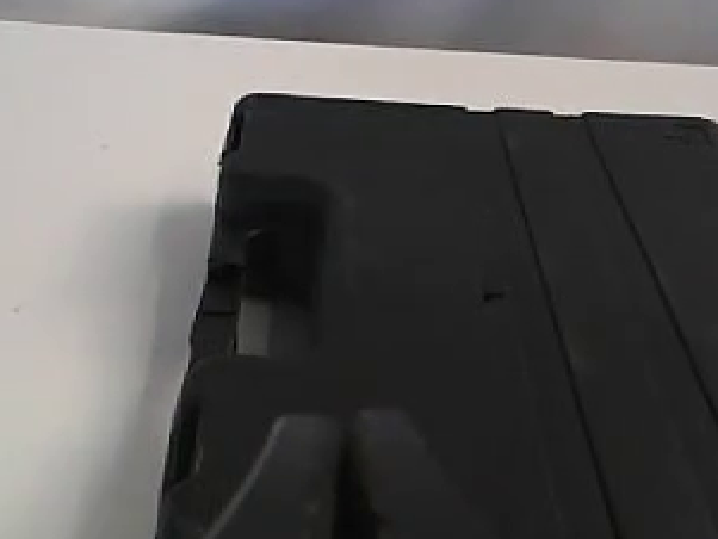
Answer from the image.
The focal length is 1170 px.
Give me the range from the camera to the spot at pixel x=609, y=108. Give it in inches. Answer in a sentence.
The spot at pixel x=609, y=108 is at a depth of 25.2 inches.
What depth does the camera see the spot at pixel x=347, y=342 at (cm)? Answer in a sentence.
In camera coordinates, the spot at pixel x=347, y=342 has a depth of 34.8 centimetres.
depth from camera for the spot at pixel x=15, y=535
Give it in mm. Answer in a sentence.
The camera is separated from the spot at pixel x=15, y=535 by 359 millimetres.
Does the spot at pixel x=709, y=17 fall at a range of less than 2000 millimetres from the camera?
Yes
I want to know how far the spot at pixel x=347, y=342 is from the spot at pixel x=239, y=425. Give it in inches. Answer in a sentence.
The real-world distance between the spot at pixel x=347, y=342 and the spot at pixel x=239, y=425 is approximately 1.9 inches.
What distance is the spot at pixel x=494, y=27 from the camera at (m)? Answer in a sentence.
Along the camera's viewing axis, the spot at pixel x=494, y=27 is 0.854 metres out.
